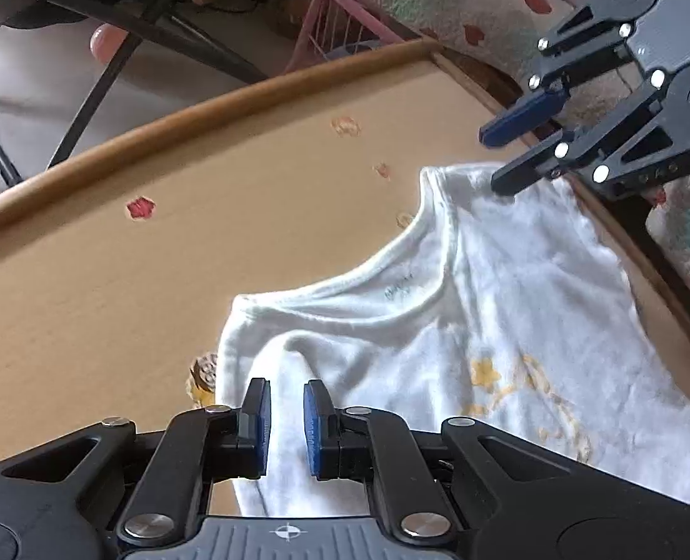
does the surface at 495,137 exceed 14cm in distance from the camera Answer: yep
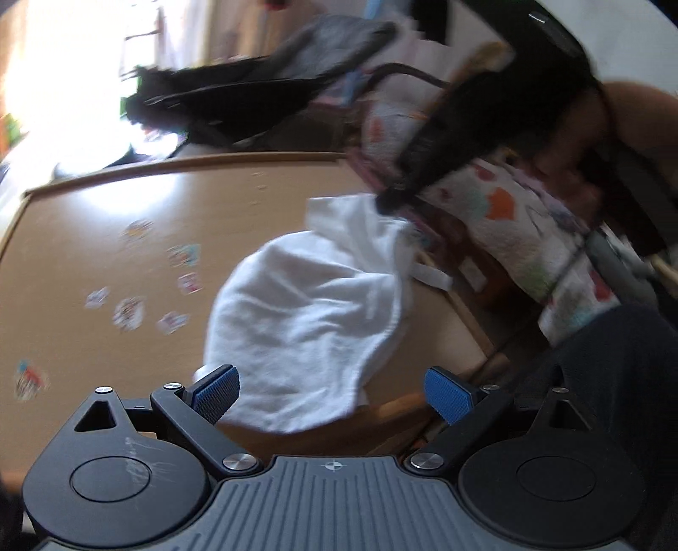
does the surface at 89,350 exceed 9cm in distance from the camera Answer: yep
